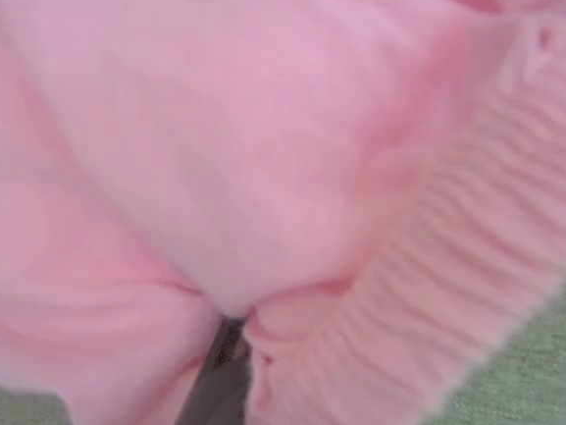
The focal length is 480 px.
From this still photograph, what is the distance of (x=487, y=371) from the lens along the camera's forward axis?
100 millimetres

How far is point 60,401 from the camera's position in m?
0.113

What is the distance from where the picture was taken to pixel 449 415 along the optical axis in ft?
0.331

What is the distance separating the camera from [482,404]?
0.333ft

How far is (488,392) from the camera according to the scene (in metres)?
0.102

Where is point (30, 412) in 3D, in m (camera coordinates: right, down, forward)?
(-0.062, 0.050, 0.114)

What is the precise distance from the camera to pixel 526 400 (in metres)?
0.101

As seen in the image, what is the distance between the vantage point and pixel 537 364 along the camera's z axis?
0.332 feet

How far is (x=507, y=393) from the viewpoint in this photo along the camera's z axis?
0.101 m

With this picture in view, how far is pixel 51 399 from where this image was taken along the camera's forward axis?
0.113m
